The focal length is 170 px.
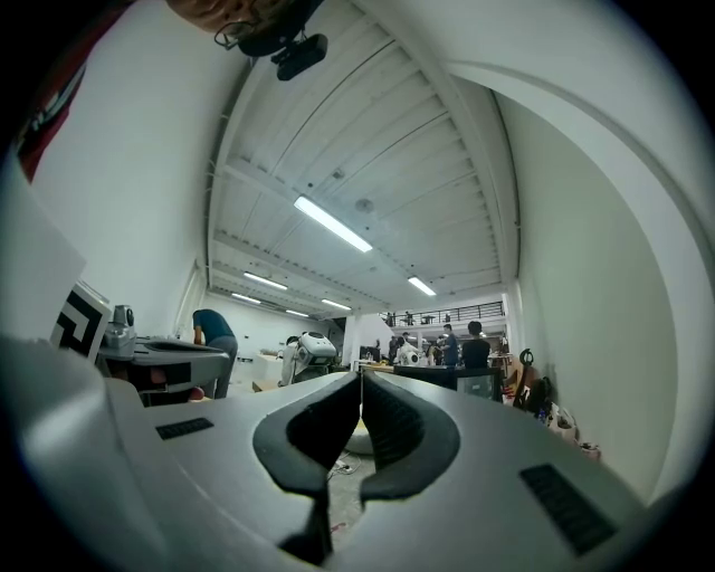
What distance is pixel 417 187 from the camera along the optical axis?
1.891 m

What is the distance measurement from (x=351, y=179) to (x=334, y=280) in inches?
128.55

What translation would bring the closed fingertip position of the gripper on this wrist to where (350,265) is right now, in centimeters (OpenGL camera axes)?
(-23.5, 53.2, -382.1)

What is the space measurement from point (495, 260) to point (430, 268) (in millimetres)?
1471

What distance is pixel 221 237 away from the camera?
296.1 cm

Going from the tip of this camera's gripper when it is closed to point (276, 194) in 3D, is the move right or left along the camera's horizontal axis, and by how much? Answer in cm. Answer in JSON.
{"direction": "left", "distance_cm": 109.3}

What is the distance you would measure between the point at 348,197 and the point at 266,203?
1.318 m

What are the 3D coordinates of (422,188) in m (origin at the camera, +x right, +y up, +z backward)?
(0.790, 1.238, -1.892)

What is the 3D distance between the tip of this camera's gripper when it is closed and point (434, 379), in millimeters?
1082

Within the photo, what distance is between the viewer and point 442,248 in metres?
2.997

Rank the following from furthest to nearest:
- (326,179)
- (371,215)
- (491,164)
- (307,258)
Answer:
1. (307,258)
2. (371,215)
3. (326,179)
4. (491,164)

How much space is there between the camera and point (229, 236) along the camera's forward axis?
3.081 metres

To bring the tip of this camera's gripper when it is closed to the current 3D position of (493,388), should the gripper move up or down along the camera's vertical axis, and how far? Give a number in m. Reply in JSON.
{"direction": "down", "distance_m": 0.562}

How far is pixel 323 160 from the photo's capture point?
65.09 inches

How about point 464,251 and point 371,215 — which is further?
point 464,251

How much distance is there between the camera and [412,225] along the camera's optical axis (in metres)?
2.533

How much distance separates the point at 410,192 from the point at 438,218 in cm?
66.0

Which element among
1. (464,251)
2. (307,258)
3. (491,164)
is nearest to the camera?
(491,164)

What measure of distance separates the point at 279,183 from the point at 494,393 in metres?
2.985

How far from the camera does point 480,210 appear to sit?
2035 millimetres

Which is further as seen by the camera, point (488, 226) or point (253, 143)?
point (488, 226)

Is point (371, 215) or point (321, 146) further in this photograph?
point (371, 215)

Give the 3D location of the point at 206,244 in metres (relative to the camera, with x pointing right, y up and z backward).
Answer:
(-3.925, 1.059, -3.330)

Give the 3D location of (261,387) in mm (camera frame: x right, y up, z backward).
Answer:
(-1465, -1510, -2073)

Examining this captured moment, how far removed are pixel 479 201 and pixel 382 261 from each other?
200.8cm

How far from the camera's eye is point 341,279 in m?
4.727

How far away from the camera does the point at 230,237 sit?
308.8 cm
